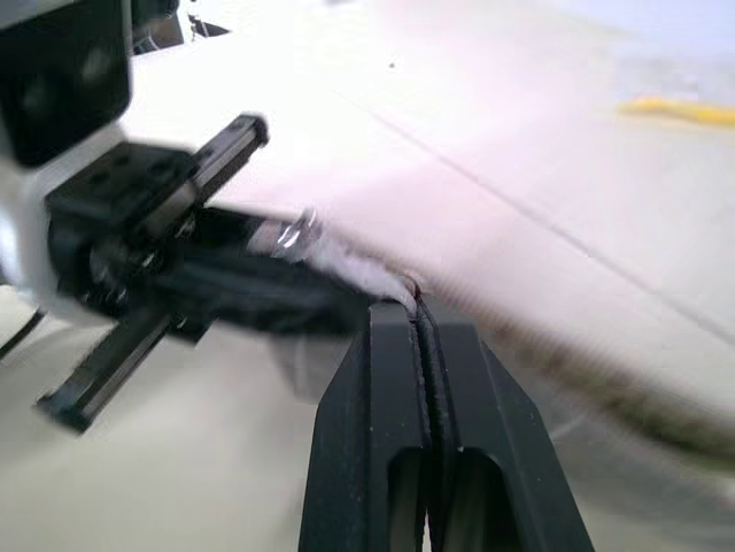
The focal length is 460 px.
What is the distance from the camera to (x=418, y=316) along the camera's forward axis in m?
0.086

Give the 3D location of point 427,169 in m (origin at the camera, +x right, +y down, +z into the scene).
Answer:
(0.052, -0.085, 0.361)

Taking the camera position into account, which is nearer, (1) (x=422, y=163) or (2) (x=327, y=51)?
(1) (x=422, y=163)

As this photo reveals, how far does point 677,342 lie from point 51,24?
0.290 m

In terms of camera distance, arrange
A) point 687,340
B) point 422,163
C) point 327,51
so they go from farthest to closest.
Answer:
point 327,51
point 422,163
point 687,340

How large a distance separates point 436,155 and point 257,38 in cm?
34.1

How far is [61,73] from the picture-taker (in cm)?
10.8

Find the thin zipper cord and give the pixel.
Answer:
[407, 290]

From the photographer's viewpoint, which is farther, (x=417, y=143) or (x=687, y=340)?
(x=417, y=143)

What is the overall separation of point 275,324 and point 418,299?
1.60 inches

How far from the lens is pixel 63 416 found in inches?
4.62

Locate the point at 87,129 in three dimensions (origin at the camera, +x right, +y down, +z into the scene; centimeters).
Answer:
(-7.7, -4.1, 12.6)

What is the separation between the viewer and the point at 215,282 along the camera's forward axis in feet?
0.415

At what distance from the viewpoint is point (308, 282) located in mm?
115

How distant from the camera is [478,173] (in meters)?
0.355

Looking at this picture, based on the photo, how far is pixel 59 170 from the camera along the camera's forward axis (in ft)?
0.408

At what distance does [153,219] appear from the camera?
0.130 meters

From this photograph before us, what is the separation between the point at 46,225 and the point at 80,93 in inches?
1.51
